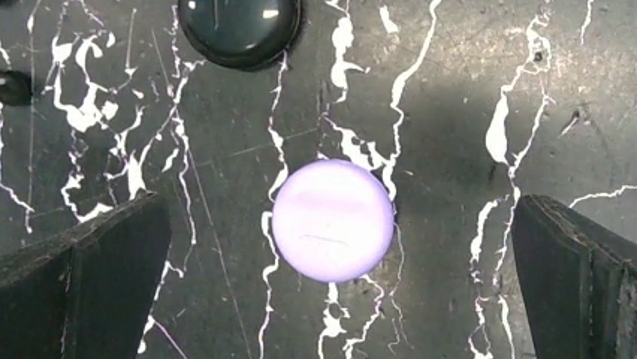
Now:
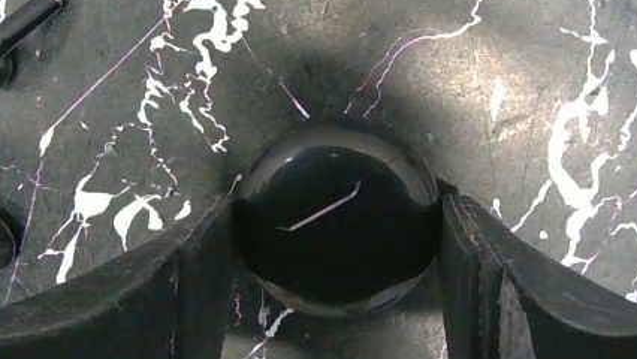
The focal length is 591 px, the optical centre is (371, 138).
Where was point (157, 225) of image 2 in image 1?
[99, 53]
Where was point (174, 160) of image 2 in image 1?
[98, 13]
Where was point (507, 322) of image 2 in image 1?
on the gripper
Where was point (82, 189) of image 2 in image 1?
[55, 45]
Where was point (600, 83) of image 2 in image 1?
out of view
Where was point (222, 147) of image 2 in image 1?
out of view
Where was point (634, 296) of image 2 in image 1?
[385, 9]
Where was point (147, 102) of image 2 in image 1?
out of view
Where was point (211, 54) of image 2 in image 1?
out of view
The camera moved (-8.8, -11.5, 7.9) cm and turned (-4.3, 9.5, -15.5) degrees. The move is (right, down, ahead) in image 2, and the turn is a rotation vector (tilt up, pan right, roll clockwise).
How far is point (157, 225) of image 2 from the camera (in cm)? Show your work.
Match in image 1: (99, 53)
Lens distortion: small
Without the rotation = (99, 53) rotated by (4.3, -9.5, 15.5) degrees = (8, -95)
Disparity in y = -95 - 225 = -320 px
Pixels from centre = -95 - 138 = -233 px
Depth = (focal length * move down - pixels from centre * move ahead) / disparity = (591 * (-11.5) - (-233) * 7.9) / (-320) = (-6796.5 - (-1840.7)) / (-320) = -4955.8 / (-320) = 15.5 cm
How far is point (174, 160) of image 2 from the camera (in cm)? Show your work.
Match in image 1: (98, 13)
Lens distortion: small
Without the rotation = (98, 13) rotated by (4.3, -9.5, 15.5) degrees = (17, -139)
Disparity in y = -139 - 160 = -299 px
Pixels from centre = -139 - 138 = -277 px
Depth = (focal length * move down - pixels from centre * move ahead) / disparity = (591 * (-11.5) - (-277) * 7.9) / (-299) = (-6796.5 - (-2188.3)) / (-299) = -4608.2 / (-299) = 15.4 cm
